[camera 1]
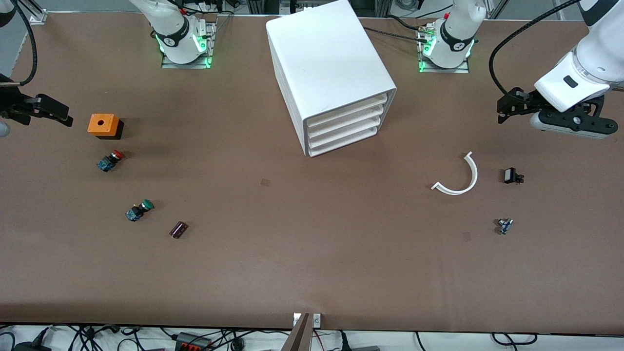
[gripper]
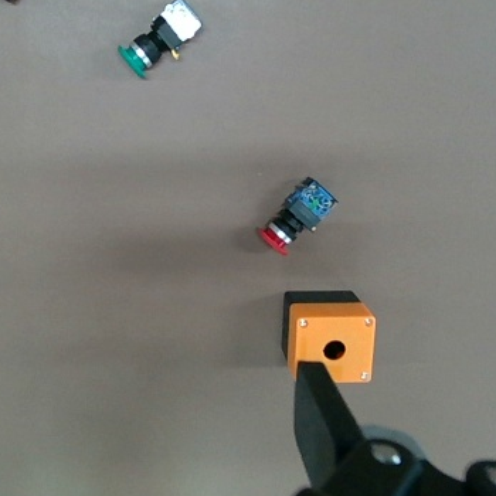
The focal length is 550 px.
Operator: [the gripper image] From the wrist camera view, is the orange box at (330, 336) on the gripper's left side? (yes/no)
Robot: No
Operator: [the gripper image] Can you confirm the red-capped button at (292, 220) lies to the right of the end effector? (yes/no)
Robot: Yes
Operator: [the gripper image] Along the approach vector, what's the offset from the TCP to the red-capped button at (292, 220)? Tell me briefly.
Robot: The red-capped button at (292, 220): 0.383 m.
